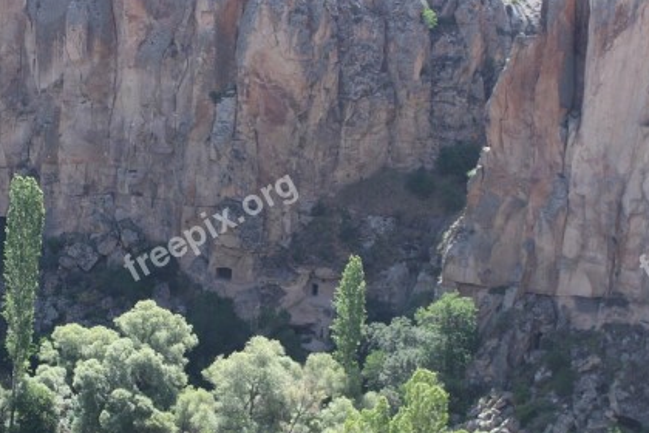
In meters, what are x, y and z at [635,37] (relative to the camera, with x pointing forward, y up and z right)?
(46.50, 5.91, 10.32)

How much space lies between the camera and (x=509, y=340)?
48.2m

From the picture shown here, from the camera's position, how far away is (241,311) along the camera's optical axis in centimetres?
5669

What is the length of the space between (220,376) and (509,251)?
38.0 ft

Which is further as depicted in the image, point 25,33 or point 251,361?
point 25,33

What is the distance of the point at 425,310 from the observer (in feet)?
162

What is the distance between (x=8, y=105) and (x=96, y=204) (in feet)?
19.9

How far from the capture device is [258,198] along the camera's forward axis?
57.7 meters

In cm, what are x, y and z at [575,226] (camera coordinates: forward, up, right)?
(4793, -36, 865)

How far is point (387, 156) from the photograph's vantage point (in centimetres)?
5910

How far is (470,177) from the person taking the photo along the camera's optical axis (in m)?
52.8

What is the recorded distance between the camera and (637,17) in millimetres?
46465

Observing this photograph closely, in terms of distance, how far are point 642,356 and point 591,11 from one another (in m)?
11.9

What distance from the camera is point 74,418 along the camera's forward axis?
46.6 metres

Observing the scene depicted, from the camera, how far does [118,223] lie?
59.9m

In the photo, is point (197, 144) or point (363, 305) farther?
point (197, 144)

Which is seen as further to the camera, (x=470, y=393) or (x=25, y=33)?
(x=25, y=33)

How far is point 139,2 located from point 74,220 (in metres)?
9.95

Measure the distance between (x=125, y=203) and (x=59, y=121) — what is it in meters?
4.73

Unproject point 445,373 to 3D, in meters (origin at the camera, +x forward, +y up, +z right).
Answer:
(47.58, -5.43, 4.19)

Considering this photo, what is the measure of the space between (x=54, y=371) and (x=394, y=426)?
1825cm
